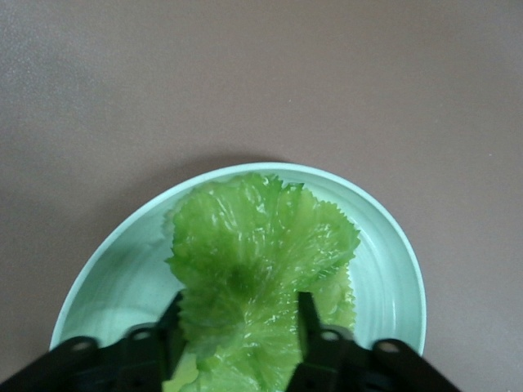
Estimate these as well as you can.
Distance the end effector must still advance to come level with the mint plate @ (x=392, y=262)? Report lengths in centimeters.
Around 2.4 cm to go.
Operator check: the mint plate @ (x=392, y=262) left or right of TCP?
Right, as far as I can tell.
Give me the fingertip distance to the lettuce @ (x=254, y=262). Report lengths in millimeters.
The lettuce @ (x=254, y=262) is 33 mm away.
